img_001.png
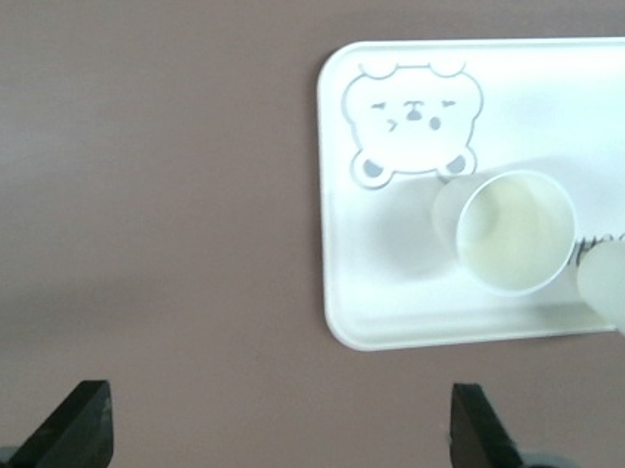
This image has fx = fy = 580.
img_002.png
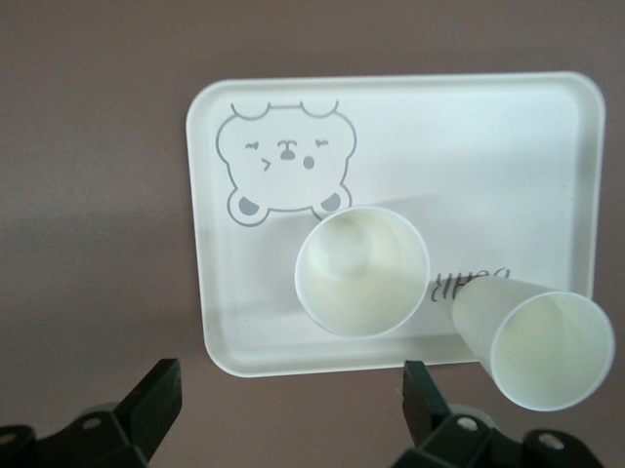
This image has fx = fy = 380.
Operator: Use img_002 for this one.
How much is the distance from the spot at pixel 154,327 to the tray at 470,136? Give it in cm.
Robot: Roughly 28.5 cm in a straight line.
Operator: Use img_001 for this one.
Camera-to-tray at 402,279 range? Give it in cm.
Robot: About 43.1 cm.
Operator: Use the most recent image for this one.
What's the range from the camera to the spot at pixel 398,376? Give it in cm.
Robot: Its depth is about 31.3 cm.
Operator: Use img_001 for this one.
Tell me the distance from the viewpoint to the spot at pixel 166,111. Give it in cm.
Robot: I'd say 39.6 cm.
